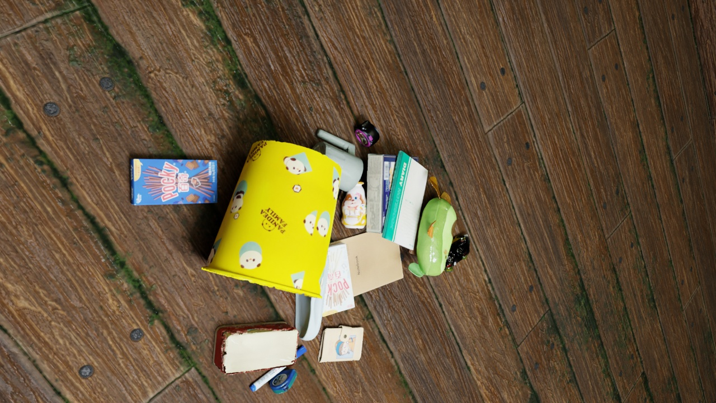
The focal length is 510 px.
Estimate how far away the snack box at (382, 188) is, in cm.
123.8
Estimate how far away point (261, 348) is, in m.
1.028
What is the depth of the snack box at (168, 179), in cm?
97.4
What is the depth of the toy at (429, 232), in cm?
127.4
